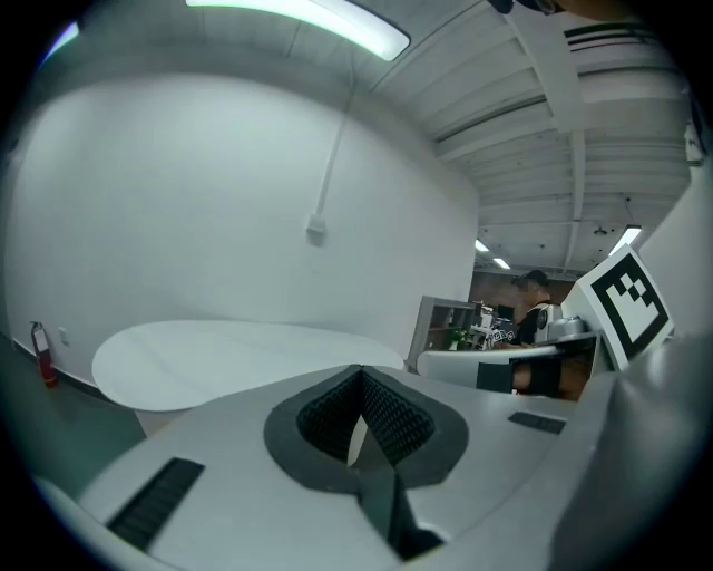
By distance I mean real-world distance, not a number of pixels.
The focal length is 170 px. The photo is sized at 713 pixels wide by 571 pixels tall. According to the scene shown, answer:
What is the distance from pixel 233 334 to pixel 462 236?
207.7cm

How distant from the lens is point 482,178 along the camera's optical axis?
1.59 meters

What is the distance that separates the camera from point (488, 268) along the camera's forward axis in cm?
514.3

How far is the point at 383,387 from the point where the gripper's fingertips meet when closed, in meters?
0.03

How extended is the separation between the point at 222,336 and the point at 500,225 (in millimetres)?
3941

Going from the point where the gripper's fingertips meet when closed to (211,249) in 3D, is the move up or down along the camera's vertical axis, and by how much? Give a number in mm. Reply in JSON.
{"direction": "up", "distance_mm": 221}

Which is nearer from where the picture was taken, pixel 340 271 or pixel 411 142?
pixel 340 271

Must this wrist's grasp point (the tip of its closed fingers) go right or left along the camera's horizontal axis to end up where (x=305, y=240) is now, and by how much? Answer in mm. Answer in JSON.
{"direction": "left", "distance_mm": 288}

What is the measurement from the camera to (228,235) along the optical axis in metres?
0.67

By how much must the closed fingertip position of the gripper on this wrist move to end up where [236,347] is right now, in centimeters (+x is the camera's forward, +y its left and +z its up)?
(41.0, 45.5, -17.8)

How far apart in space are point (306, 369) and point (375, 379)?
516 millimetres

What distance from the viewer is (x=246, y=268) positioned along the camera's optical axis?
0.74 meters

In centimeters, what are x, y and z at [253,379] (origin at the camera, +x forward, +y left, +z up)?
(39.1, 29.4, -26.7)

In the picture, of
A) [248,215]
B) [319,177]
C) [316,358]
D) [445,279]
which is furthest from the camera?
[445,279]

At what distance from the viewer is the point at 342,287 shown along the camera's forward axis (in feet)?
3.29

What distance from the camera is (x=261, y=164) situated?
0.68m

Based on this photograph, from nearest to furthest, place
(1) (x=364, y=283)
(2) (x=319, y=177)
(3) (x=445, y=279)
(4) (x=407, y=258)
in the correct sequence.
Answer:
(2) (x=319, y=177) → (1) (x=364, y=283) → (4) (x=407, y=258) → (3) (x=445, y=279)

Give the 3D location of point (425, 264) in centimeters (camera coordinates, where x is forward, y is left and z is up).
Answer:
(134.2, -55.6, 16.5)

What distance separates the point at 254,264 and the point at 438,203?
4.937ft

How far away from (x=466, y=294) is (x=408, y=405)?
214.7cm

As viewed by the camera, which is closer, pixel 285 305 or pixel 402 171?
pixel 285 305

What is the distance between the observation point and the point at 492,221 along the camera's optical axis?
8.119ft

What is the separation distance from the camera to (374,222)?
3.444 ft

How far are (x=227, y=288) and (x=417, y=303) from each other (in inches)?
51.74

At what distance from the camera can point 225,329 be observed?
0.62m

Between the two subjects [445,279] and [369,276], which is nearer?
[369,276]

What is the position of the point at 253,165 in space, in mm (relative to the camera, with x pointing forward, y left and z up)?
(661, 527, 600)
